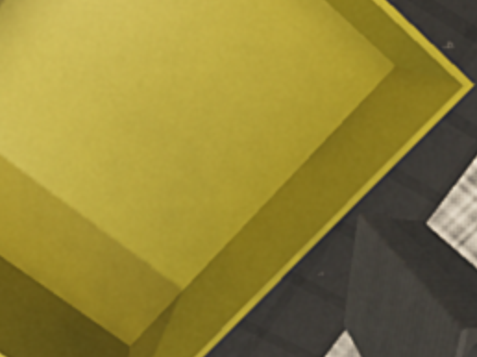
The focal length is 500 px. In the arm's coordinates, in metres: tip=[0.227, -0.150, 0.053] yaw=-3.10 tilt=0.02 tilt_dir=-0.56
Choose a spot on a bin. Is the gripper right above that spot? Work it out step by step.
Bin: pixel (117, 104)
Spot straight below the gripper: (145, 112)
Offset right in the image: about -0.013 m
Offset up in the image: about 0.005 m
Image right, in the arm's axes = (cos(yaw), sin(yaw)) = (cos(-3.10), sin(-3.10)) = (-0.999, -0.042)
Image up, in the arm's axes = (-sin(yaw), cos(yaw)) = (0.042, -0.999)
Move = offset right * image right + offset up * image up = -0.013 * (-0.999, -0.042) + 0.005 * (0.042, -0.999) = (0.013, -0.004) m
Goal = tip + move = (0.227, -0.150) + (0.013, -0.004) = (0.240, -0.154) m
Length of the move = sqrt(0.013^2 + (-0.004)^2) = 0.014 m
Lined up (within 0.02 m)? 0.014 < 0.02, so yes
